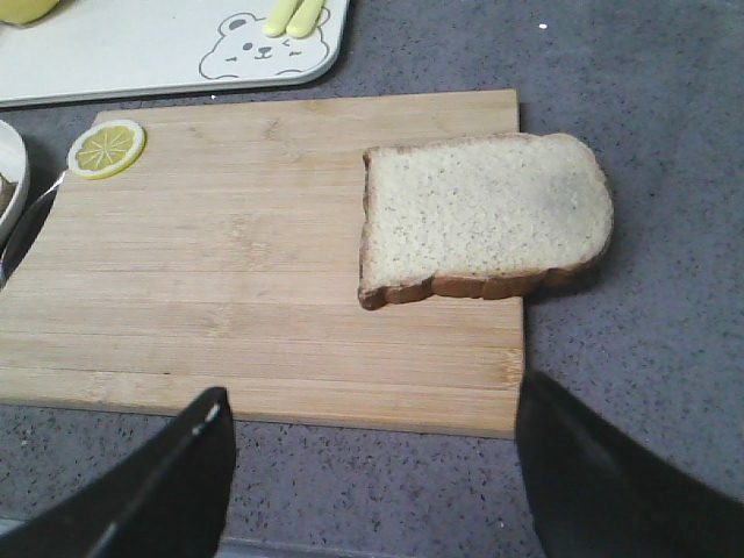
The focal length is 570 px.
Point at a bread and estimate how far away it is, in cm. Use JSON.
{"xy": [494, 215], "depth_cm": 31.8}
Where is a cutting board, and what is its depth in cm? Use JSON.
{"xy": [194, 270], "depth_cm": 35.5}
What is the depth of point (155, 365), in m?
0.32
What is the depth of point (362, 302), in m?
0.31
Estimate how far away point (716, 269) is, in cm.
31.3
